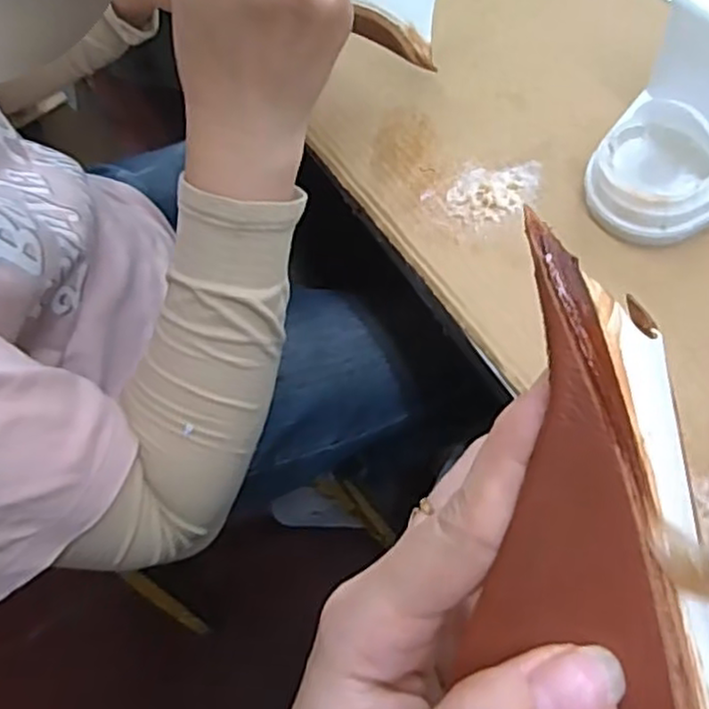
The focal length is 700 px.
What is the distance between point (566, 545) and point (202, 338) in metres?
0.225

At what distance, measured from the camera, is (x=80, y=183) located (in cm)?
48.9

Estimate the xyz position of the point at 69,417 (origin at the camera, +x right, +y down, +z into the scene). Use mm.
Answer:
(-115, 24, 320)

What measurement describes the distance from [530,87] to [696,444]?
0.271m

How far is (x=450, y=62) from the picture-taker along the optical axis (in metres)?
0.490

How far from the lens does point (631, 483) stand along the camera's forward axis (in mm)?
131

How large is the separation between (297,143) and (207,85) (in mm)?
44

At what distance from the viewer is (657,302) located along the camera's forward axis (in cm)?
39.3

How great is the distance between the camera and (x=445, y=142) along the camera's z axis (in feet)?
1.528

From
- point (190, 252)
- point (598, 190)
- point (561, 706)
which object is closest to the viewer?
point (561, 706)

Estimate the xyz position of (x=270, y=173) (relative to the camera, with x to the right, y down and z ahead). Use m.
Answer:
(-0.033, -0.081, 0.312)

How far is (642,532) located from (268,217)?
0.747 ft

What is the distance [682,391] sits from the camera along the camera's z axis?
14.47 inches

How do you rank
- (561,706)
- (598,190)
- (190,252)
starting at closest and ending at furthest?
(561,706) < (190,252) < (598,190)

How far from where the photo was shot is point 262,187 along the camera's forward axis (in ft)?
1.029

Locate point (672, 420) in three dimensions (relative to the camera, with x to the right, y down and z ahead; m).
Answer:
(0.086, 0.017, 0.179)

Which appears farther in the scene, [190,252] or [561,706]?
[190,252]

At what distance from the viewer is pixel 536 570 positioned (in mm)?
141

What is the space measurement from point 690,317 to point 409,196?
0.191 meters

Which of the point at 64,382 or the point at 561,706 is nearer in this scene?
the point at 561,706

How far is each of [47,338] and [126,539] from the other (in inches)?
6.15

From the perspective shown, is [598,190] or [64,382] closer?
[64,382]

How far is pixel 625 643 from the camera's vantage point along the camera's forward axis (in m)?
0.134
